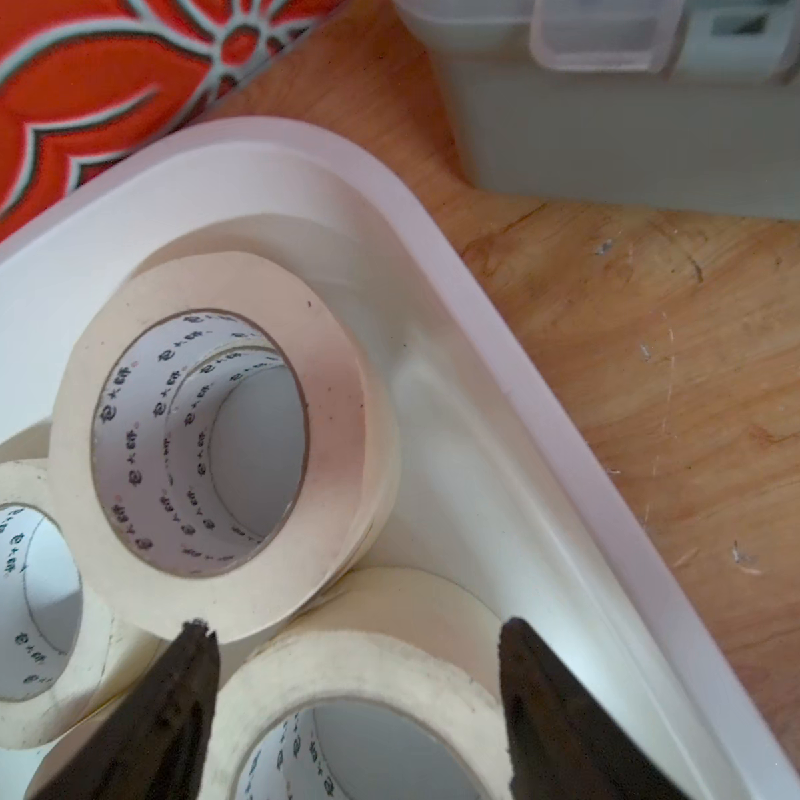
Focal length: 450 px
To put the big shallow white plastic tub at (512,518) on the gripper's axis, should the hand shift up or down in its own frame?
Down.
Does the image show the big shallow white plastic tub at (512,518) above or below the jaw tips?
Above.
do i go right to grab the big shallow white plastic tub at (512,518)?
Yes.
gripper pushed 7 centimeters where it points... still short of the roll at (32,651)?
Yes.
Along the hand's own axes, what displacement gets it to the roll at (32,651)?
0.169 meters left, 0.129 meters down, 0.088 meters forward.
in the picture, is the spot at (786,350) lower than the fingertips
No.
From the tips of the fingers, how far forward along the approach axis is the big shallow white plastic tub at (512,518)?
0.081 meters.
